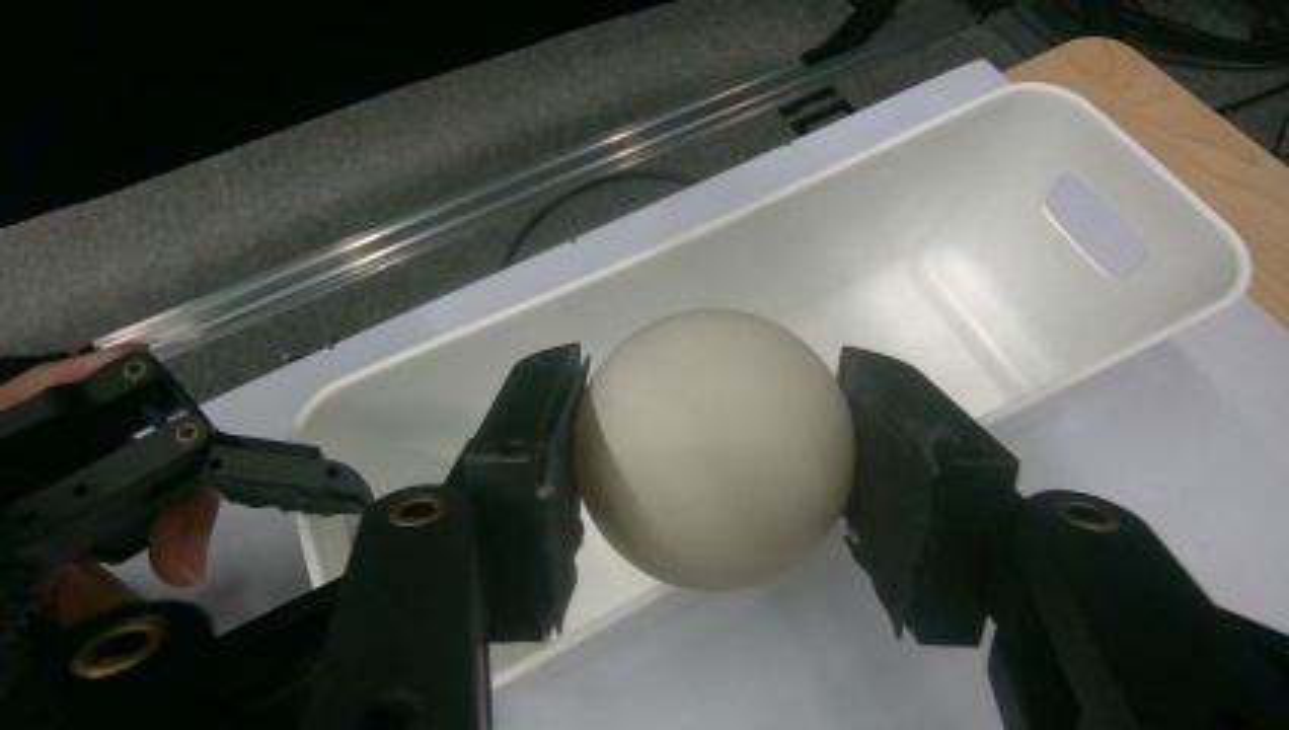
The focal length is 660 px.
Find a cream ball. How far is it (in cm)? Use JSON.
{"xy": [709, 448], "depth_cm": 8.3}
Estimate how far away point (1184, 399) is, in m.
0.27
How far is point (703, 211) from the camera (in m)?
0.33
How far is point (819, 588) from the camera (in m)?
0.25
